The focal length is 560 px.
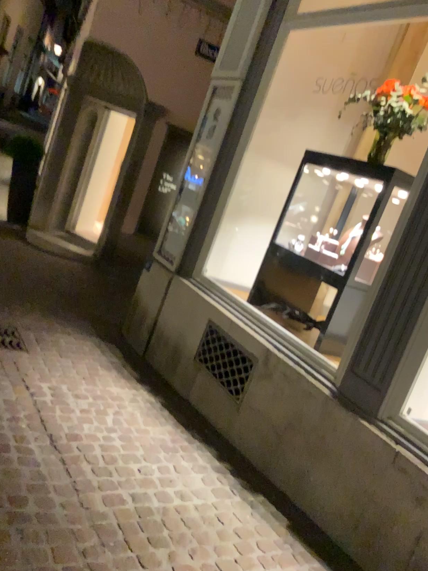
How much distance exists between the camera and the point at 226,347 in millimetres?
3734

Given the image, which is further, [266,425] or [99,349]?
[99,349]

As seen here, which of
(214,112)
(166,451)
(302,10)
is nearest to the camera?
(166,451)

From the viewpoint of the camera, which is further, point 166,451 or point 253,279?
point 253,279

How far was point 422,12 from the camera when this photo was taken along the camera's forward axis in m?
2.90

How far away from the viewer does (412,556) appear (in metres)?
2.27

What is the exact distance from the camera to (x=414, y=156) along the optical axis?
15.5ft

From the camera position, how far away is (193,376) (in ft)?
13.1

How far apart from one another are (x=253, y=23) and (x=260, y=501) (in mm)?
3484

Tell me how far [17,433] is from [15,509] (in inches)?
25.0

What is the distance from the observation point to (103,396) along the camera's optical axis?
11.7ft

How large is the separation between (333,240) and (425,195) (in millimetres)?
1750

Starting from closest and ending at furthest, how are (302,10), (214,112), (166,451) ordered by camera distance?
(166,451)
(302,10)
(214,112)

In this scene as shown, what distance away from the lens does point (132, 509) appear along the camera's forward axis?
7.99 feet

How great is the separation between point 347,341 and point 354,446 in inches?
27.2

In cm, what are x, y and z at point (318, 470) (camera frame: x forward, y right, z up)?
(280, 52, -92)

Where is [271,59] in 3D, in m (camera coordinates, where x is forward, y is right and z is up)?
(4.11, 0.42, 1.66)

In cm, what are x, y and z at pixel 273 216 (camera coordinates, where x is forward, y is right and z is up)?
(449, 48, 55)

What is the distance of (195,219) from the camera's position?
450 centimetres

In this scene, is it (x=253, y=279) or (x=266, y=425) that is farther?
(x=253, y=279)

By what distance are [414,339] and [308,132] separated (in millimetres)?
2370

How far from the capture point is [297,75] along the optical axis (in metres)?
4.26

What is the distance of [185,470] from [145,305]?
2.05m
